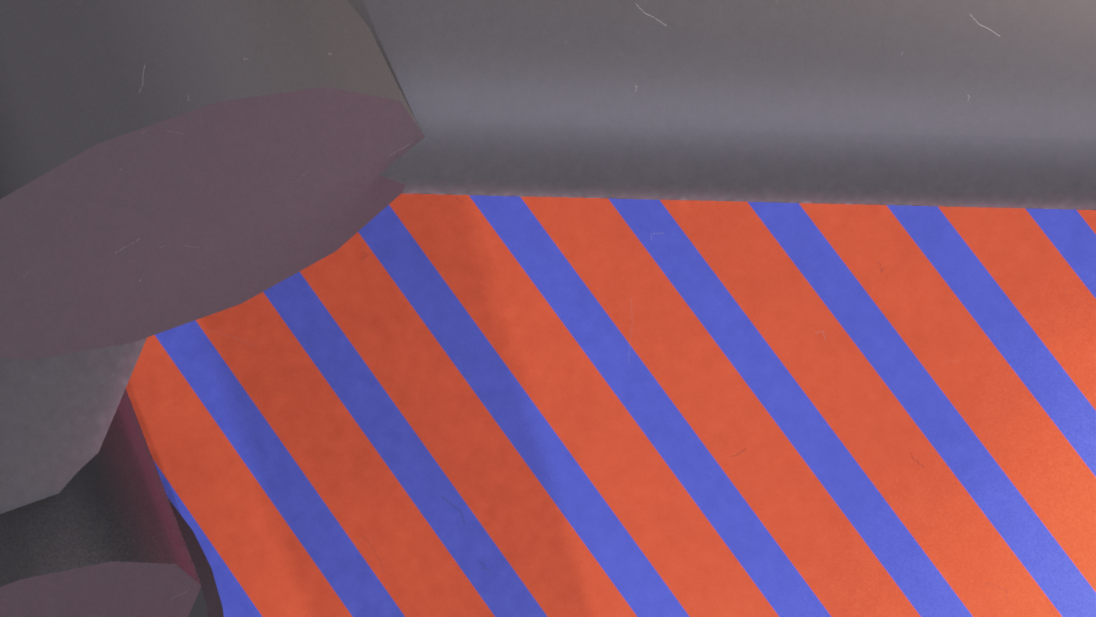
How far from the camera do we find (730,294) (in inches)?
48.31

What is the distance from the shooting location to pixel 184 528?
116.4 cm

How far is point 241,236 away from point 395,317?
1.306 feet

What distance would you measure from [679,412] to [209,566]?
13.9cm

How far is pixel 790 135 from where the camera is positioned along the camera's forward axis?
82.6cm

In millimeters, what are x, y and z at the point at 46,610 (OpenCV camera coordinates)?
(-108, 65, 973)

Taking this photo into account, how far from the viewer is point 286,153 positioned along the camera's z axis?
79.8cm

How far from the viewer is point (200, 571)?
1.158 metres

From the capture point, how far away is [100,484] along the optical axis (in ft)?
3.188

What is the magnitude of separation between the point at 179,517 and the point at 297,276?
0.091m

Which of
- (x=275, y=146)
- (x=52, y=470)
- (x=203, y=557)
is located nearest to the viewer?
(x=275, y=146)

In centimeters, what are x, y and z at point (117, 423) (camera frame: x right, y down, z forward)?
(-9.4, 2.5, 98.8)

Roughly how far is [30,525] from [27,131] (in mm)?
203

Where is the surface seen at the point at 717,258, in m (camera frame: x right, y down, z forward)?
(0.046, -0.014, 1.231)

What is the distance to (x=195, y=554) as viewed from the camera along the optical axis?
1160 mm

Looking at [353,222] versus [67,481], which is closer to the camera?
[353,222]

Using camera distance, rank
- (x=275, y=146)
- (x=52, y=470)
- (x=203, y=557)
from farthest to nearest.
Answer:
(x=203, y=557) → (x=52, y=470) → (x=275, y=146)

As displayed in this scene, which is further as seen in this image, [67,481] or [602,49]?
[67,481]

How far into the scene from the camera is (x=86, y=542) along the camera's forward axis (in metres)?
0.960

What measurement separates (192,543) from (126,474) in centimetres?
18.3

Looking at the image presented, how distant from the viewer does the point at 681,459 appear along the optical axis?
1.209 m

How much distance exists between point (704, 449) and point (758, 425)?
0.64 inches
